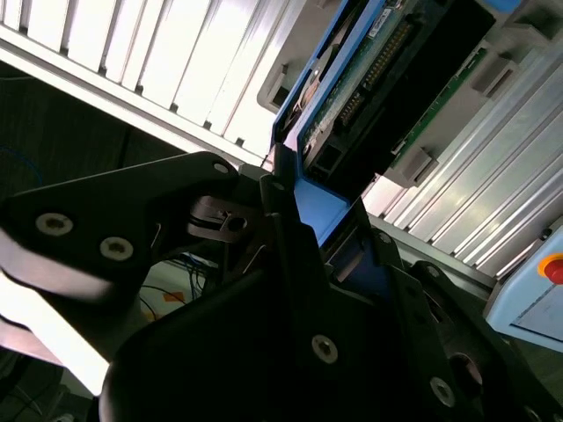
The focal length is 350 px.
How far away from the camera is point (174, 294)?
4.788ft

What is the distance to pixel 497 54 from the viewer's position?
0.327m

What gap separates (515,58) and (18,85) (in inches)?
56.32

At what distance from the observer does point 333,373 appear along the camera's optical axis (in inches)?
2.52

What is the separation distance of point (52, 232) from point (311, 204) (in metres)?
0.089

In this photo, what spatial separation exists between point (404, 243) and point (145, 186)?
421 millimetres

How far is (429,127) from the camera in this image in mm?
368

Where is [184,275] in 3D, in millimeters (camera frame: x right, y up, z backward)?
(-388, -269, -1405)

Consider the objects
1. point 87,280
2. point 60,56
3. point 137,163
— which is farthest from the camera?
point 137,163

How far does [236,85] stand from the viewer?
0.361 metres

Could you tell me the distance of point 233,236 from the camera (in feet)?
0.374

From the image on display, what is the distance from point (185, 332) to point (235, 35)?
33.5 centimetres

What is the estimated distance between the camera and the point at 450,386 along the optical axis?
0.071m

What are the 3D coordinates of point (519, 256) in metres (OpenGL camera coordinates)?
(0.320, -0.063, -0.462)

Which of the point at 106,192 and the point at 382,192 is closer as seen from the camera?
the point at 106,192

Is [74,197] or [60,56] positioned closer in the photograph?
[74,197]

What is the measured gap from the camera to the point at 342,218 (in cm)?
13.9
